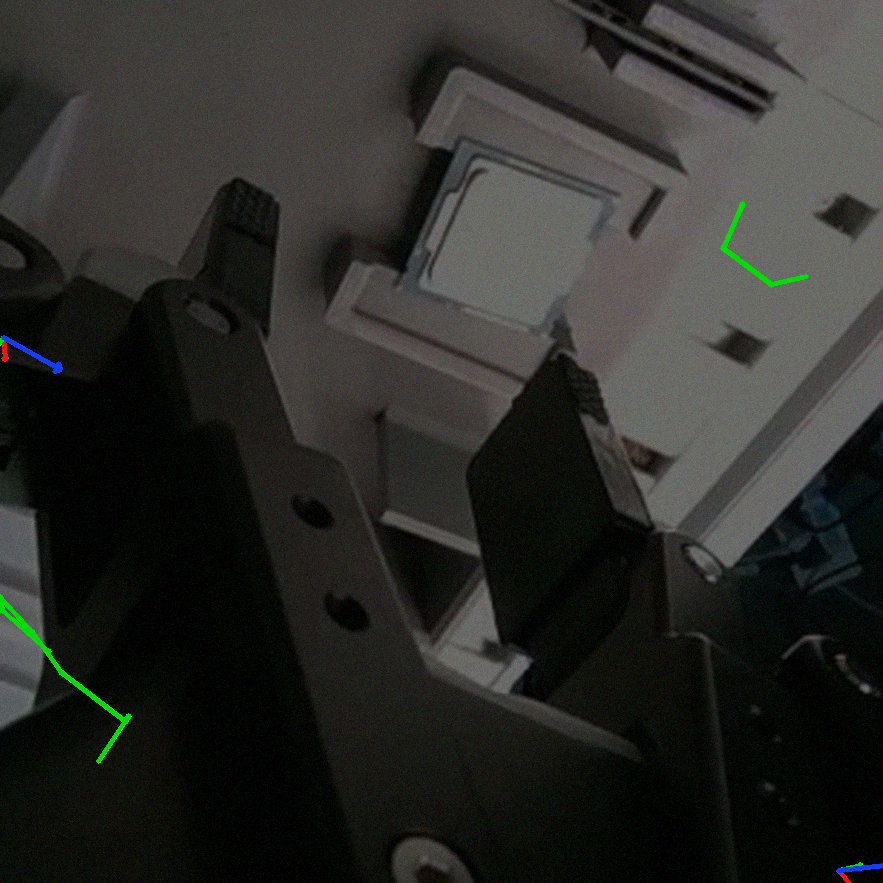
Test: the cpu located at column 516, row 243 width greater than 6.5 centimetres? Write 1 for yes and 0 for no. 0
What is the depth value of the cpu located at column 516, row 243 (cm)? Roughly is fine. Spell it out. Twenty-five centimetres.
